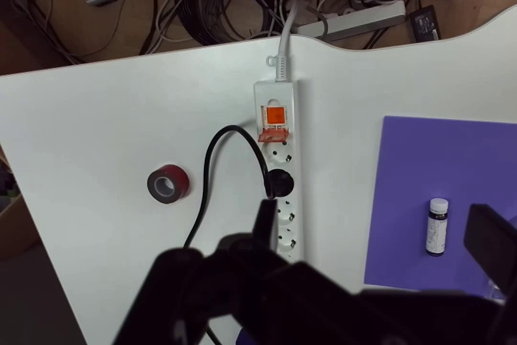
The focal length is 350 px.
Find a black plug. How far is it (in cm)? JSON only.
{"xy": [281, 182], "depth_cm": 44.7}
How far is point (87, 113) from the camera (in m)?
0.497
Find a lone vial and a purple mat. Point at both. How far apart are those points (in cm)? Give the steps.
Lone vial: pixel (436, 227), depth: about 46.2 cm
Purple mat: pixel (454, 158), depth: about 45.2 cm
Gap across the image: about 9.2 cm
Depth gap = 46.2 - 45.2 = 1.0 cm
Distance = sqrt(gap across the image^2 + depth gap^2) = sqrt(9.2^2 + 1.0^2) = 9.3 cm
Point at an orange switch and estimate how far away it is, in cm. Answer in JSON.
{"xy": [275, 115], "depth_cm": 42.6}
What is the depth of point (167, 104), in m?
0.476
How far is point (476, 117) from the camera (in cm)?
43.4
